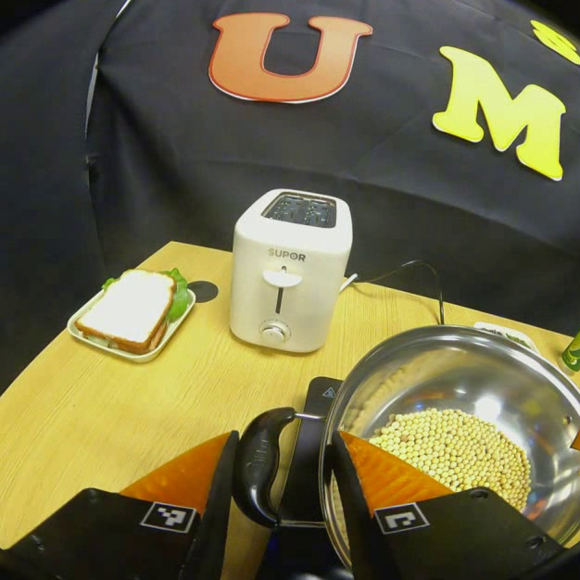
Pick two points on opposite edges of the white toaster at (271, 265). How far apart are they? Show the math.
True size ≈ 11.4 cm
Edge pixels: (232, 258), (343, 280)
Size in the image = √((343 − 232)² + (280 − 258)²) = 113 px
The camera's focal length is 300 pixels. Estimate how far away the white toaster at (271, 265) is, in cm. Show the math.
Distance from the camera = focal length × true size ÷ size in the image = 300 × 11.4 ÷ 113 = 30.3 cm
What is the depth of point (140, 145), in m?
0.448
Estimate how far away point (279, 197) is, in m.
0.382
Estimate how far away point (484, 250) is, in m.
0.508
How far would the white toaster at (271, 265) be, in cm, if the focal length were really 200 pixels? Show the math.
Distance from the camera = focal length × true size ÷ size in the image = 200 × 11.4 ÷ 113 = 20.2 cm
